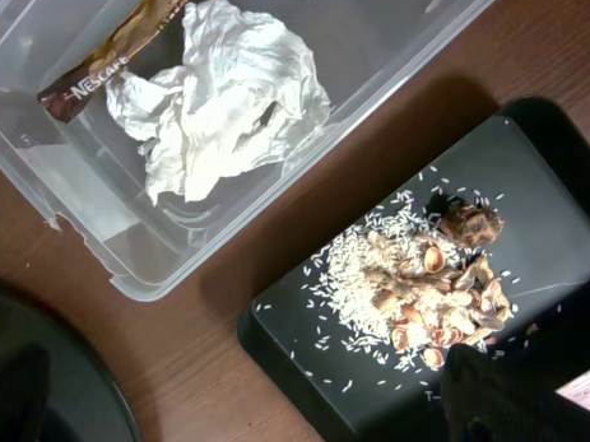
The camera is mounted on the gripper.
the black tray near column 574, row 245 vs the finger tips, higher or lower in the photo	higher
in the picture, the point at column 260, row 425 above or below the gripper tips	below
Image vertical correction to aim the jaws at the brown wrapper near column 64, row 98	up
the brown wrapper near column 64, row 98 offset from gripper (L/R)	5.2 inches to the left
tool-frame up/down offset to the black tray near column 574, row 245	3.2 inches down
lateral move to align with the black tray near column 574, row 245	9.8 inches to the right
